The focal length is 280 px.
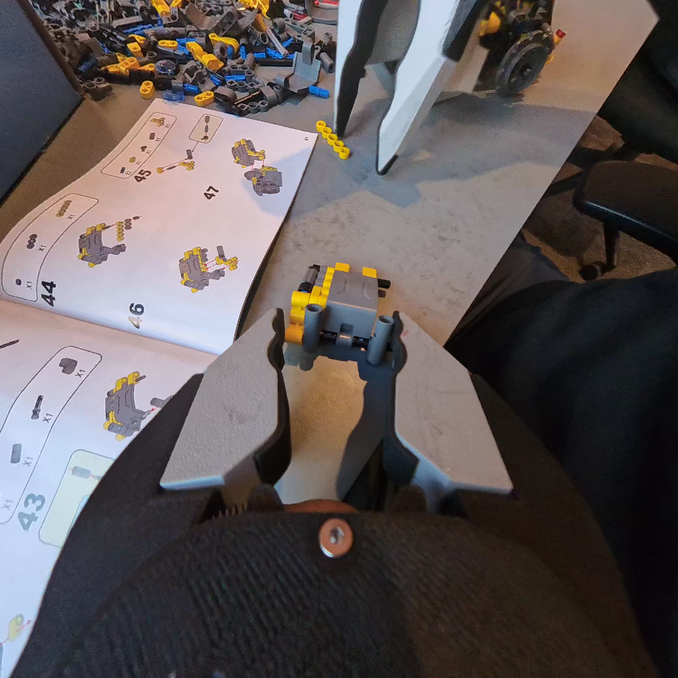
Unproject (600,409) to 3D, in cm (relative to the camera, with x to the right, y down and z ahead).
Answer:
(10.5, 2.8, 11.5)

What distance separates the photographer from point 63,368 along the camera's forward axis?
0.406 ft

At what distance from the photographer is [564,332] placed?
0.493 ft

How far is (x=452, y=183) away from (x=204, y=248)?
0.18 meters

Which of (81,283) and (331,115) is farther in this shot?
(331,115)

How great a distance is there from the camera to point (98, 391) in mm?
122

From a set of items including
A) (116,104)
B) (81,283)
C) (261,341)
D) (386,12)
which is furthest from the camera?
(116,104)

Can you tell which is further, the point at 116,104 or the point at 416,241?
the point at 116,104

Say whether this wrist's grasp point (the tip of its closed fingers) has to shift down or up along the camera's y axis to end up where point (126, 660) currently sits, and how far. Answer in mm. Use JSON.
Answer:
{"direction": "down", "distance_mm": 58}

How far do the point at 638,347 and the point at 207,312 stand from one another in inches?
7.77

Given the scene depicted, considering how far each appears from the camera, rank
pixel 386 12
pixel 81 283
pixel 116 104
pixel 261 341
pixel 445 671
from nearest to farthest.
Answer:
pixel 445 671, pixel 261 341, pixel 81 283, pixel 386 12, pixel 116 104

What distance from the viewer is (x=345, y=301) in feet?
0.44

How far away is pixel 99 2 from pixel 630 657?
457 millimetres

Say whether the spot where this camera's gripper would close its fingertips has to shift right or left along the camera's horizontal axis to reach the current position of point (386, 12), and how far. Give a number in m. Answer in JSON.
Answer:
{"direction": "right", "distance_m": 0.028}

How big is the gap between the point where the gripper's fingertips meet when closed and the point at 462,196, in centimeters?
13.4

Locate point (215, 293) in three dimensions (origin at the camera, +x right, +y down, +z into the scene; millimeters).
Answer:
(-64, -24, 147)

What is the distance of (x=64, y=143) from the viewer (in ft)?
0.63

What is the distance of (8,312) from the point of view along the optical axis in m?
0.14

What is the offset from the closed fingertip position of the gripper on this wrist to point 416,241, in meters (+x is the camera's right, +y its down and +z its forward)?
(0.051, -0.049, 0.033)

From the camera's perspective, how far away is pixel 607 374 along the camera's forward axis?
121 millimetres

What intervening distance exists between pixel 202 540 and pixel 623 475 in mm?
133

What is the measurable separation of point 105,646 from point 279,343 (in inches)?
3.21

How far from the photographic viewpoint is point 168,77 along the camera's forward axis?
0.708ft

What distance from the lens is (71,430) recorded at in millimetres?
115

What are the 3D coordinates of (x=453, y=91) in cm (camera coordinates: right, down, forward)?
(6.8, -14.7, 16.9)

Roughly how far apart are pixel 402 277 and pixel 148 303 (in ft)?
0.46

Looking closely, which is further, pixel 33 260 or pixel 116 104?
pixel 116 104
